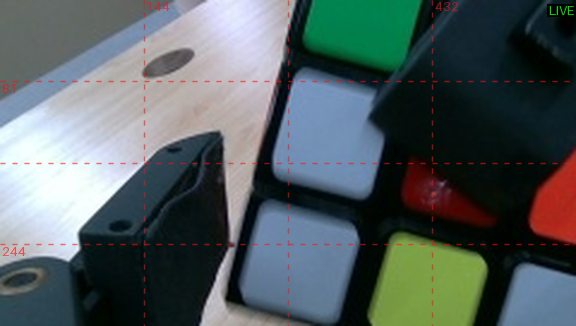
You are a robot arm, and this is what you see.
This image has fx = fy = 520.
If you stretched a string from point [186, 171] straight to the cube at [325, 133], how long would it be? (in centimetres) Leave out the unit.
2.4
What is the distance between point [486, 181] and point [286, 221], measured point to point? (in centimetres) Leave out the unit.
3.9
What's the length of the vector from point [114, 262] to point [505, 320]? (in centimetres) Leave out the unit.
6.4
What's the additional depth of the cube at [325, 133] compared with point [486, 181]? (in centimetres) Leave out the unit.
2.6
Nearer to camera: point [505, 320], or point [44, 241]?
point [505, 320]
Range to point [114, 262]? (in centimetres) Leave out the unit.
7.4
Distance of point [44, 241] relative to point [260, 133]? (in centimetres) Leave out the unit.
14.1
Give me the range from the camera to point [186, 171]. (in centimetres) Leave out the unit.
8.9
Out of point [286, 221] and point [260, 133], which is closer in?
point [286, 221]
